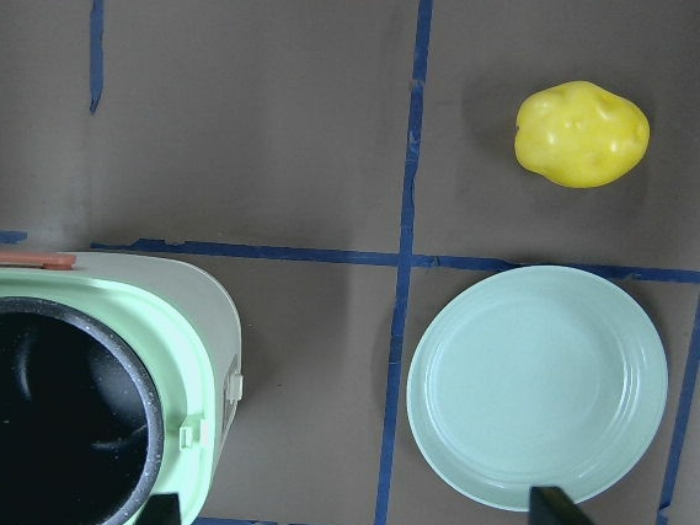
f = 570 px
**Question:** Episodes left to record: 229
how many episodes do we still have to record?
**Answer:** There are 229 episodes left to record.

**Question:** Is the cooker at (x=197, y=357) located on the left relative to the gripper in this image?
**Answer:** yes

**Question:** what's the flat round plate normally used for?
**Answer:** Serving food

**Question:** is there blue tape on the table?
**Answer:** Yes, in lines

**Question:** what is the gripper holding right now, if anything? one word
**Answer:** Nothing

